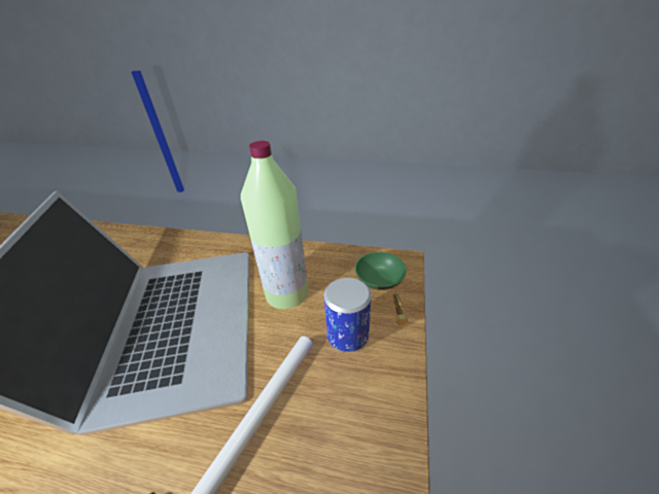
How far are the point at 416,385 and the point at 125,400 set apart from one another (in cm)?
44.3

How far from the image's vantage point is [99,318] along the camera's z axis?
1.854ft

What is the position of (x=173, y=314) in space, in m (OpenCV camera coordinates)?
(-0.297, 0.128, 0.615)

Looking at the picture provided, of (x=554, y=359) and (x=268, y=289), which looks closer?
(x=268, y=289)

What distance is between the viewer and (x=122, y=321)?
608 mm

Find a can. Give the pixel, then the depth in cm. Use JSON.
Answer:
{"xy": [347, 314], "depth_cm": 48.2}

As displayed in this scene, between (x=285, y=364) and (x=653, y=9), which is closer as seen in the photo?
(x=285, y=364)

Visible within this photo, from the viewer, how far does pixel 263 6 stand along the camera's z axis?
7.493 feet

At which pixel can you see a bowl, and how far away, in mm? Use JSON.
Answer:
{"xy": [380, 271], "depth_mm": 694}

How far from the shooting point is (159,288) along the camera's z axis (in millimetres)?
672

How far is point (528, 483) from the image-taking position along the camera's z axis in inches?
38.57

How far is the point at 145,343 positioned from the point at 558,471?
1.234 metres

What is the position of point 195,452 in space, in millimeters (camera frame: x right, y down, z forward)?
(-183, 279, 440)

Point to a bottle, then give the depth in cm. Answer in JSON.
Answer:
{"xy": [275, 228], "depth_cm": 51.1}

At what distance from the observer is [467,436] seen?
1086 mm

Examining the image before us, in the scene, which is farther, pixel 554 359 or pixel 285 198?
pixel 554 359

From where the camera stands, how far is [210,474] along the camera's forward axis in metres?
0.396

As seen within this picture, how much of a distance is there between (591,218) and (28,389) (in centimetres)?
259.5

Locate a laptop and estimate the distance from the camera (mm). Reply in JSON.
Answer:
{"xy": [114, 328], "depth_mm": 587}

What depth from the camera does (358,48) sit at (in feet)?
7.581

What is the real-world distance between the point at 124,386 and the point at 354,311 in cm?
38.0
